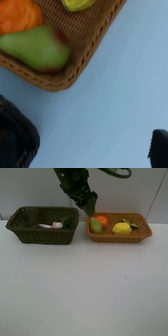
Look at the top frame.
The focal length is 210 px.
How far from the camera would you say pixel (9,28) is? About 31.9 centimetres
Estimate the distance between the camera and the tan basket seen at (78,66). About 29.0 centimetres
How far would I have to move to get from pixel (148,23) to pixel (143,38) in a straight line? About 2.7 centimetres
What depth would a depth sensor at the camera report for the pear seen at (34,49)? About 29.0 centimetres
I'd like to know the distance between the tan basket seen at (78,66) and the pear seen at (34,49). About 6.5 centimetres
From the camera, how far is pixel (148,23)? About 35.8 centimetres
